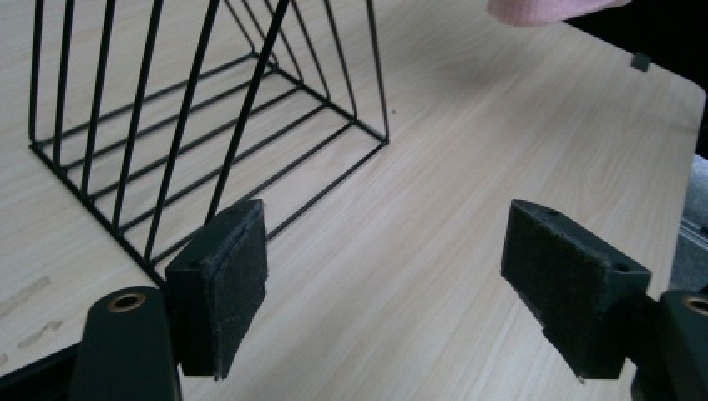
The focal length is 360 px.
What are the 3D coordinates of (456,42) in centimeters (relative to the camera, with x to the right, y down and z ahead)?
(12.0, -18.6, 42.4)

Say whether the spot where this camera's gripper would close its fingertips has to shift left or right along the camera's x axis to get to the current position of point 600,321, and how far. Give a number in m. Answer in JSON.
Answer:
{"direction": "right", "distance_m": 0.037}

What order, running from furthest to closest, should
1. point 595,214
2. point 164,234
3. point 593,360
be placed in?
point 595,214
point 164,234
point 593,360

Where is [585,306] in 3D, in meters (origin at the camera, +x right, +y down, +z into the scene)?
(0.045, 0.021, 0.071)

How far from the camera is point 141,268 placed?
20.3cm

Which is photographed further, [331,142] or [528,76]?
[528,76]

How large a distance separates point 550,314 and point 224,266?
0.071 m

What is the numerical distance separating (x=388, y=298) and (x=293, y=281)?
5.8 cm

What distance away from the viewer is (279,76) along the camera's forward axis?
33.1 centimetres

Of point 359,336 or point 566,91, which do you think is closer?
point 359,336

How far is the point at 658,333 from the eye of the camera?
0.061 meters

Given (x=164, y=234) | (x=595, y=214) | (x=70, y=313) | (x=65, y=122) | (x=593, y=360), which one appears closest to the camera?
(x=593, y=360)

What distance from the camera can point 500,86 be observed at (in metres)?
0.382

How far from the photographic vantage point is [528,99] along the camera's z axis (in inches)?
14.82

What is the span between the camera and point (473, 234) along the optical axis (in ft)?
0.846

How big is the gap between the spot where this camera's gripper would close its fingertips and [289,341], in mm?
115

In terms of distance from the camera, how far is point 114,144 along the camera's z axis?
0.812 ft

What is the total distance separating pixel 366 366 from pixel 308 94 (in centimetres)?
22.8

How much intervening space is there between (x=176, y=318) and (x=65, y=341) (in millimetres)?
161

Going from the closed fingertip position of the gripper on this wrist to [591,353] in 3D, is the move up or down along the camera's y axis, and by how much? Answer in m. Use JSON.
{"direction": "down", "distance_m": 0.022}

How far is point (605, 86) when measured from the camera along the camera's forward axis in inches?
16.66

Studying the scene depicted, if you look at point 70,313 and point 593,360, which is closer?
point 593,360

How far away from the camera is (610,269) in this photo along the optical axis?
0.066m

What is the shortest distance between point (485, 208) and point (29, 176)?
1.013ft

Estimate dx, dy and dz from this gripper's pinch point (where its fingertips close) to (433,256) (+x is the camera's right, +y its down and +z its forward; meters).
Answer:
(0.043, 0.030, 0.128)

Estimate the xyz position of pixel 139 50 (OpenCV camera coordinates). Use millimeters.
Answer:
(-192, -134, 322)

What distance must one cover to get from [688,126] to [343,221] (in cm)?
42.0
